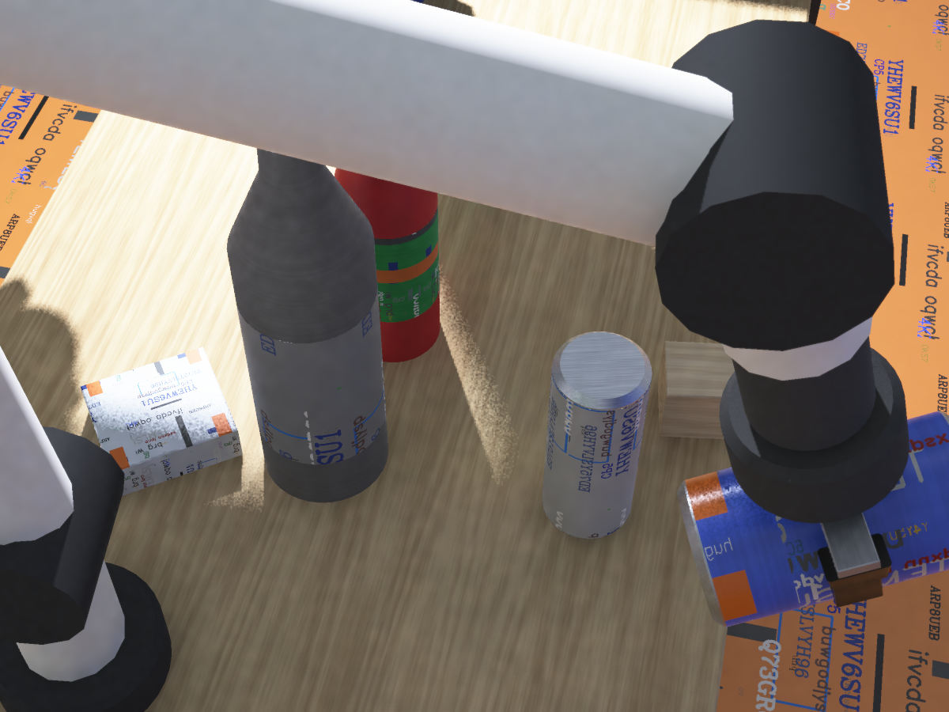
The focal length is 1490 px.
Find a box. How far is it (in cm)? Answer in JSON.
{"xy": [163, 419], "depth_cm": 89.6}
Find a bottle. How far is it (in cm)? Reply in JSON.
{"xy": [311, 329], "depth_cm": 76.6}
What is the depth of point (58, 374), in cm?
95.1
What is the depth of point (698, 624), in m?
0.841
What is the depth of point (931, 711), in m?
1.490
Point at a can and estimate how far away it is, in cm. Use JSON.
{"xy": [595, 433], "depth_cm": 78.9}
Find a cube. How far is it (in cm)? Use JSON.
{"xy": [692, 389], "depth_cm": 89.2}
